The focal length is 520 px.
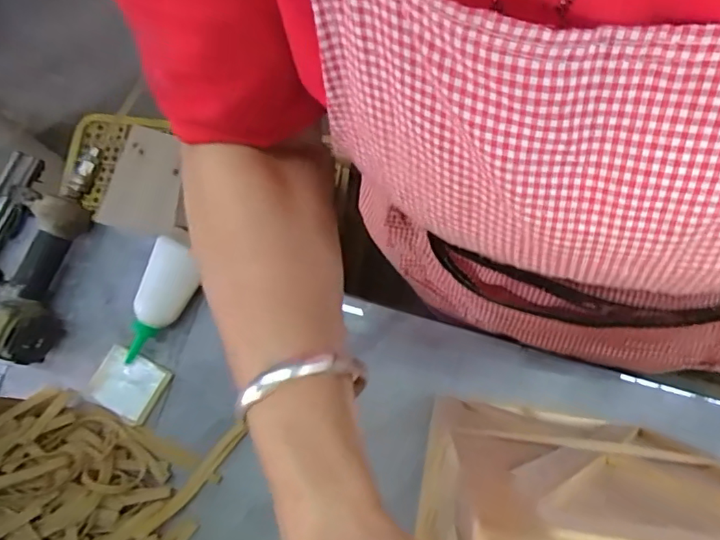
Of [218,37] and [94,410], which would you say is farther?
[94,410]

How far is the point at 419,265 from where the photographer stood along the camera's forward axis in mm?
466

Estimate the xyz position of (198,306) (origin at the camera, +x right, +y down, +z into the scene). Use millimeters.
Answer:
(-190, 46, 671)

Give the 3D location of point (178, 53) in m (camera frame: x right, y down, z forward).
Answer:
(-0.074, -0.091, 0.236)

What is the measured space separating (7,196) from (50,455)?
0.321m

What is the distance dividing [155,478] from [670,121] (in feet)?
2.081

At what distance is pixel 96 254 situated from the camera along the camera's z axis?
2.306ft

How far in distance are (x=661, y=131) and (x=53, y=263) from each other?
2.266 ft

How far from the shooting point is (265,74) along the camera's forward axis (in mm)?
245

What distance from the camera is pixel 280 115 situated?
0.268m

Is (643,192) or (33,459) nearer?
(643,192)

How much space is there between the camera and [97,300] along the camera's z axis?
2.263 feet

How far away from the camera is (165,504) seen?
61.2 centimetres

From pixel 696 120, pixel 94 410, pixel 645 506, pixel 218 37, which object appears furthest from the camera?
pixel 94 410

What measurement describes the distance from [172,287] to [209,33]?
460 mm

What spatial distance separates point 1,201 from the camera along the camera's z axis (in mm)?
711

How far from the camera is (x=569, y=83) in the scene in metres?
0.155

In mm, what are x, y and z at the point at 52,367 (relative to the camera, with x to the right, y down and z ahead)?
(-343, 113, 654)

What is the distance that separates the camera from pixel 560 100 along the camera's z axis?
0.158 meters

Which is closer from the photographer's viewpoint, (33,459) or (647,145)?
(647,145)

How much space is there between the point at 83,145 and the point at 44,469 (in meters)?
0.778

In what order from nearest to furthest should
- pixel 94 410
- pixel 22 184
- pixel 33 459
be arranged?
pixel 33 459, pixel 94 410, pixel 22 184

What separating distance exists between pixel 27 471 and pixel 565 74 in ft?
2.068
